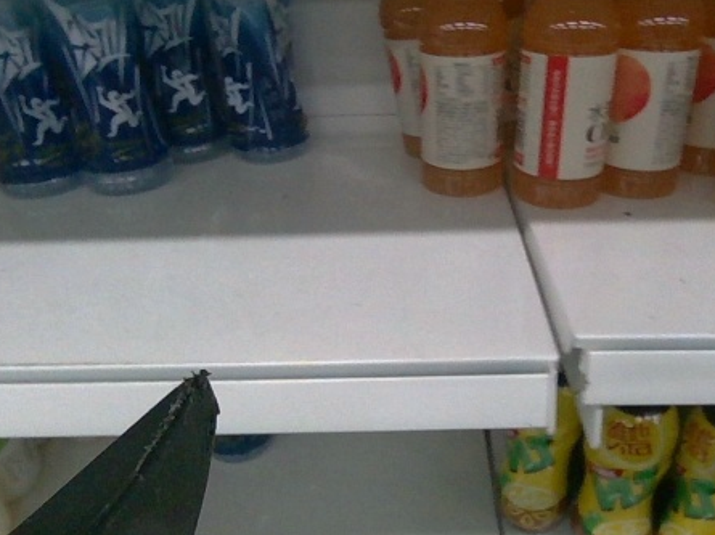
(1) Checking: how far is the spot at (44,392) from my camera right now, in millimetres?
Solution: 345 millimetres
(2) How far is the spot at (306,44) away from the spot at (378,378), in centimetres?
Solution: 36.0 centimetres
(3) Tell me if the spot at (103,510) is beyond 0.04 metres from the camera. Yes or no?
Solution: yes
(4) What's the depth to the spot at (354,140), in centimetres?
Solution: 60.3 centimetres
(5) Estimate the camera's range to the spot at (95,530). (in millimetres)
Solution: 72 millimetres
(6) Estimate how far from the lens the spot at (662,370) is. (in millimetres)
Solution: 315 millimetres
